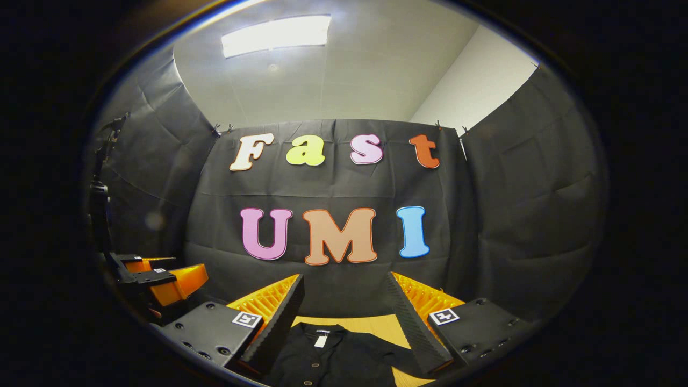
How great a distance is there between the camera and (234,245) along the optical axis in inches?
31.50

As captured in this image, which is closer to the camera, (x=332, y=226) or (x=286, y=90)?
(x=332, y=226)

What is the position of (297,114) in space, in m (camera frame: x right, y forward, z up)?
(-0.632, 2.239, 1.627)

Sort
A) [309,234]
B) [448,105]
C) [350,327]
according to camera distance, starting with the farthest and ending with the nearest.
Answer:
[448,105], [309,234], [350,327]

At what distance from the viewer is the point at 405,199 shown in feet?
3.13

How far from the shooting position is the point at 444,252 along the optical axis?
865 millimetres

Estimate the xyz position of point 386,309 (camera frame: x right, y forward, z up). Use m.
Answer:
(0.244, 0.766, -0.589)

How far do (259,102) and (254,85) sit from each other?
359 millimetres

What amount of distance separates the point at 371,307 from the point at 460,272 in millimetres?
589

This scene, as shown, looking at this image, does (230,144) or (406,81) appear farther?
(406,81)

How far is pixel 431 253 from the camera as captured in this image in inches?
34.04

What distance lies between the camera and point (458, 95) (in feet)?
4.10

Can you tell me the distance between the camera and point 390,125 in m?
1.12

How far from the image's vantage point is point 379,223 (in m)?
0.91

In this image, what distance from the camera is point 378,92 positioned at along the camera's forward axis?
1899 millimetres

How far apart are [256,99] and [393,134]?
1.93 metres

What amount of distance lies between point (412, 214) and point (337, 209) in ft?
1.37

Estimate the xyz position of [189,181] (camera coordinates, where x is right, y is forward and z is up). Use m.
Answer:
(-0.882, 0.741, 0.192)

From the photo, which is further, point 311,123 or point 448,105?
point 448,105

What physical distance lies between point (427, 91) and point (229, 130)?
8.409 ft

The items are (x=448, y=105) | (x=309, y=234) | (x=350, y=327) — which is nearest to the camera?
(x=350, y=327)

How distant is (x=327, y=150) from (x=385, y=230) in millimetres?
633

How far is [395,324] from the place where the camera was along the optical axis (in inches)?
24.56
